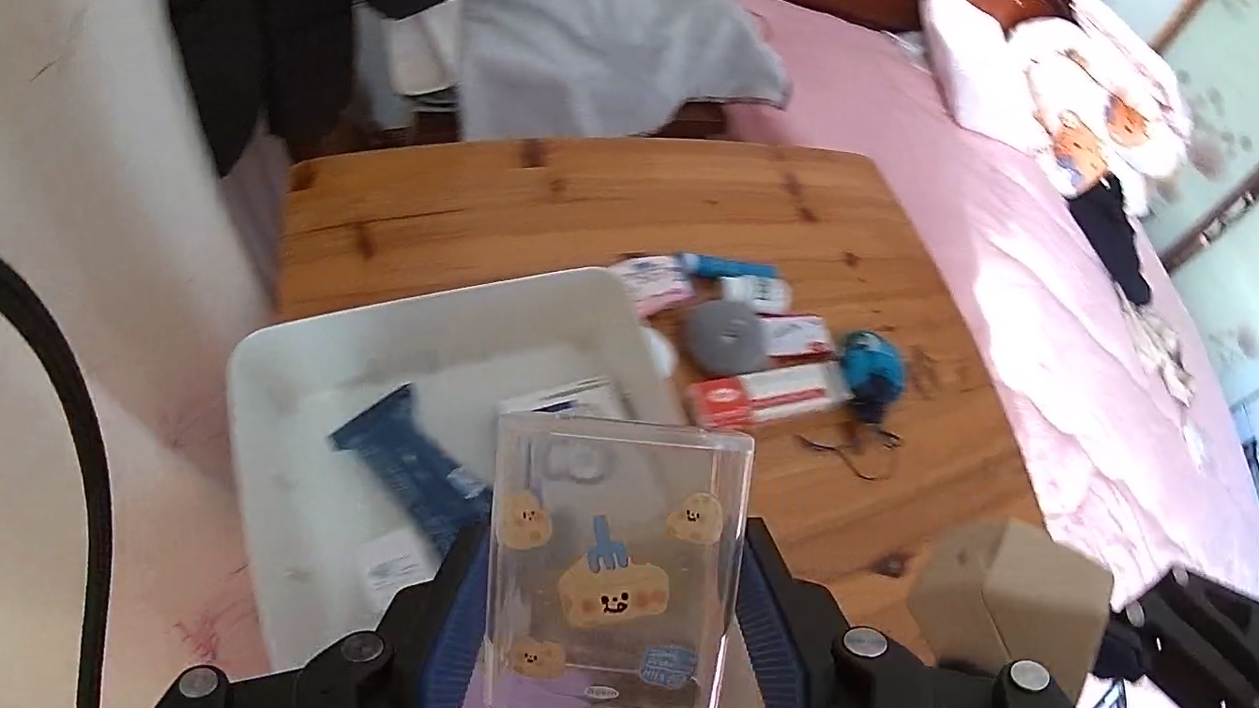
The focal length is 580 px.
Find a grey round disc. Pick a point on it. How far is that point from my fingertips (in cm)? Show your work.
Where the fingertips would meet: pixel (606, 537), depth ≈ 13.1 cm
Grey round disc: pixel (726, 335), depth ≈ 42.0 cm
Forward = object depth - fingertip depth = 42.0 - 13.1 = 28.9 cm
Right of the fingertips ≈ 8.9 cm
Down from the fingertips ≈ -7.3 cm
Straight-line distance = √(forward² + right² + down²) = √(28.9² + 8.9² + (-7.3)²) = 31.1 cm
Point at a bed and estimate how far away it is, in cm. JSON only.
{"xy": [1029, 286], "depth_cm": 83.4}
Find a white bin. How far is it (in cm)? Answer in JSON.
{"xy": [269, 361], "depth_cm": 30.2}
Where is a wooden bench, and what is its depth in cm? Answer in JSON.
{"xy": [438, 211], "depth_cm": 45.4}
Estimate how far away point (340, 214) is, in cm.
42.8
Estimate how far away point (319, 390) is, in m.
0.346
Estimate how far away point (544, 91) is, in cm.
71.1
